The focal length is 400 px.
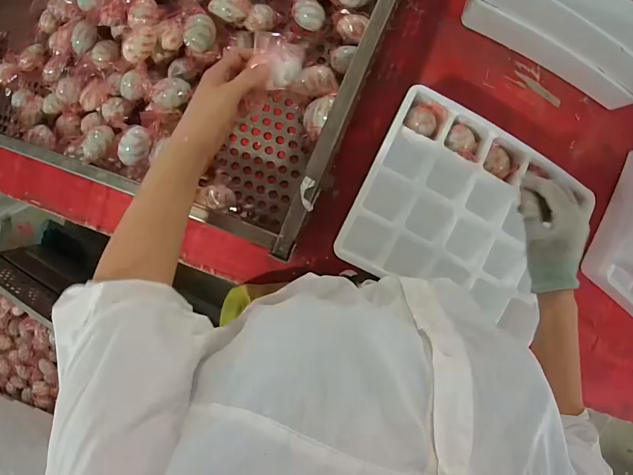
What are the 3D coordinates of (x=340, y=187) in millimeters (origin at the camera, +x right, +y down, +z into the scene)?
(35, -74, 591)

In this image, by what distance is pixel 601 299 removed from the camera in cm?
58.1

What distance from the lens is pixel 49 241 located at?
1252 millimetres

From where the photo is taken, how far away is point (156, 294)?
1.022ft

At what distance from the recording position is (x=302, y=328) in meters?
0.245

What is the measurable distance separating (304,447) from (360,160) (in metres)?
0.465

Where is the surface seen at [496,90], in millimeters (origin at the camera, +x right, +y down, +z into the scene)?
(283, -241, 565)

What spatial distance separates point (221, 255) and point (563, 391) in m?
0.516

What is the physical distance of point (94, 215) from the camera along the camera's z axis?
60.8 cm

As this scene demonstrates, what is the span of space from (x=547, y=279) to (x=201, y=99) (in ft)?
1.313

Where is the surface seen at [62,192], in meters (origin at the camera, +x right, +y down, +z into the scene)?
(-0.449, -0.093, 0.615)

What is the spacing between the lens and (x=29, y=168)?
24.49 inches

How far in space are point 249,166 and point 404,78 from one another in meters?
0.270

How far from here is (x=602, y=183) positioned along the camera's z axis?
556 millimetres

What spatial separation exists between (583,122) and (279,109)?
50.9 cm

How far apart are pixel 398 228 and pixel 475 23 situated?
36.1 cm

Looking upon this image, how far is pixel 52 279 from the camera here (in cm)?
103.3

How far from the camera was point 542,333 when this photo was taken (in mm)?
374
